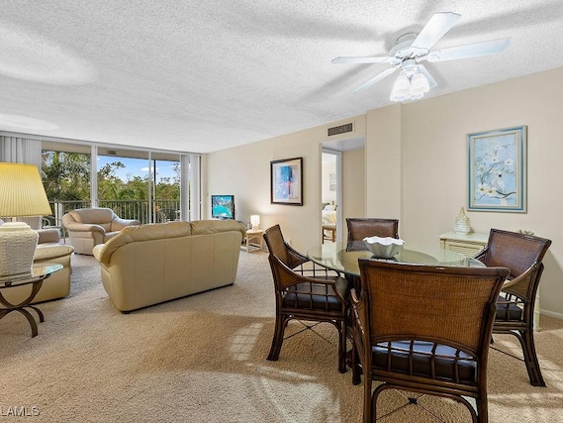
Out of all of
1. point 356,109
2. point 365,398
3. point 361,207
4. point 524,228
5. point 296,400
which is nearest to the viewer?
point 365,398

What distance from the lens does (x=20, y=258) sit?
7.72ft

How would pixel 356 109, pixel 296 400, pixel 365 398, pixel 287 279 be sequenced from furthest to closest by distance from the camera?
pixel 356 109 > pixel 287 279 > pixel 296 400 > pixel 365 398

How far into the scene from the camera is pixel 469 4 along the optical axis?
5.84 feet

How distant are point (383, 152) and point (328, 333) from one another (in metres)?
2.57

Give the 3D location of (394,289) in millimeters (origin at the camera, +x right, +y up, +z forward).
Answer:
(444, -307, 1115)

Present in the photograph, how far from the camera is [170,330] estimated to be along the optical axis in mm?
2470

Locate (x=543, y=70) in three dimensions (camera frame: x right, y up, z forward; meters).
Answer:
(2.53, 1.35, 2.70)

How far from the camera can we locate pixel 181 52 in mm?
2412

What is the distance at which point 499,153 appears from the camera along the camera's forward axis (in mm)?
2990

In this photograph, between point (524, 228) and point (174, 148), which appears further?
point (174, 148)

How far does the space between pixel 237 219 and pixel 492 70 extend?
5.30 meters

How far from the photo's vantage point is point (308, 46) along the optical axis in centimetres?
228

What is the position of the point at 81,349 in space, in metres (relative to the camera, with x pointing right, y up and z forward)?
(-1.50, -1.03, 2.17)

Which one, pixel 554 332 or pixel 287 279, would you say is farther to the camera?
pixel 554 332

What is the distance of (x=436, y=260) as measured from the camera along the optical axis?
6.54ft

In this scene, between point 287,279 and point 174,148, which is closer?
point 287,279

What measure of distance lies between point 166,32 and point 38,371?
2476mm

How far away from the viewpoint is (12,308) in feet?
7.78

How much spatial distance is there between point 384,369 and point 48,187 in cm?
744

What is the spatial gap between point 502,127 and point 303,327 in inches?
114

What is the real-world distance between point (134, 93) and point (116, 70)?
64 cm

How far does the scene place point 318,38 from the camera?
217 cm
